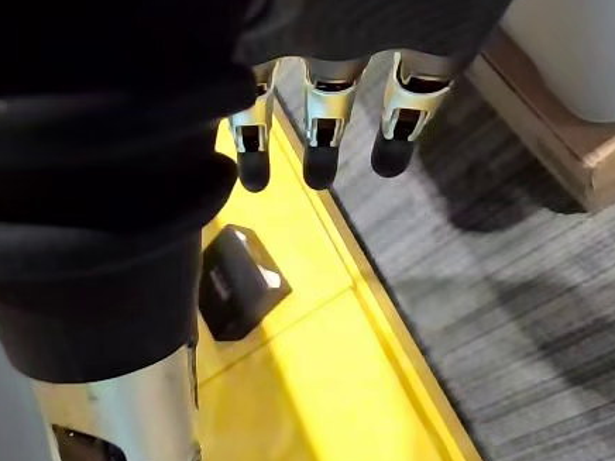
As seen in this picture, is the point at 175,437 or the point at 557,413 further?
the point at 557,413

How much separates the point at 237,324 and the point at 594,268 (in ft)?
1.469

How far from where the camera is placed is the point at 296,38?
65 mm

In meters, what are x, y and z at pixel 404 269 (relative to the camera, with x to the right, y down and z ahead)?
(0.151, 0.063, 0.690)

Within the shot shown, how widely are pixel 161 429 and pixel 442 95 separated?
4.71 inches

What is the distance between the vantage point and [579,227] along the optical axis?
1.930 feet

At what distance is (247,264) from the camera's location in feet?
1.741

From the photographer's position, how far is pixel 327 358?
48.9cm

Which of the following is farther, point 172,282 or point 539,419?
point 539,419

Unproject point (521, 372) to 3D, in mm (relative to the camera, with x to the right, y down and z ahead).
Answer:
(280, 189, 581)

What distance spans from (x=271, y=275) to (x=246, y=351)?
4.36 inches

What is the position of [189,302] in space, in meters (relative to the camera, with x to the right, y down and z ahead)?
(-0.019, 0.011, 0.065)

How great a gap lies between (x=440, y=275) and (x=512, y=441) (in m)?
0.241

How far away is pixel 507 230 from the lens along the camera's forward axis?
24.78 inches

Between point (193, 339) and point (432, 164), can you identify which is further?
point (432, 164)

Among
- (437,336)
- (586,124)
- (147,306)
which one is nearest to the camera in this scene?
(147,306)

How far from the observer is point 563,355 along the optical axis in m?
0.564

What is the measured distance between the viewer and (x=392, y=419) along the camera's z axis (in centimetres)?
44.1

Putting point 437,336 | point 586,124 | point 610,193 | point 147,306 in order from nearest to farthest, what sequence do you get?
point 147,306 → point 586,124 → point 610,193 → point 437,336

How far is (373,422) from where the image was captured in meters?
0.448

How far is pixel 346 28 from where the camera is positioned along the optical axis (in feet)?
0.219

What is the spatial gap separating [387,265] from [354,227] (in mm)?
89

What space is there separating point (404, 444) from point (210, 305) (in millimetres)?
277
